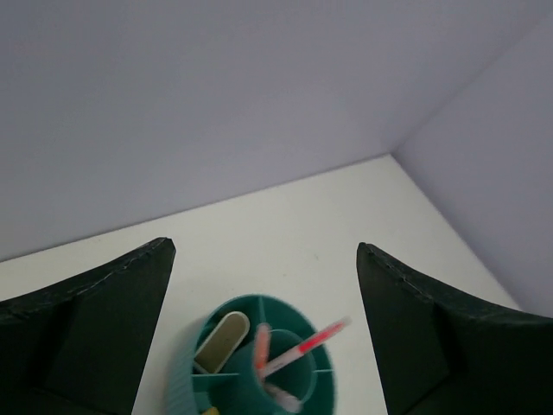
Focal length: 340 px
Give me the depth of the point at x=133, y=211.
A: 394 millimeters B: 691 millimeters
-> A
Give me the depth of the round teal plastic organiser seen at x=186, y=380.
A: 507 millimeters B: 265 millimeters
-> B
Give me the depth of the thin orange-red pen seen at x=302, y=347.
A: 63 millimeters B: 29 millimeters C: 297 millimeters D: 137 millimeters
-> C
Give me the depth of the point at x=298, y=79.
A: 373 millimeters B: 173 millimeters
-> A
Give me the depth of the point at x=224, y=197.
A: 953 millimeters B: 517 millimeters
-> B
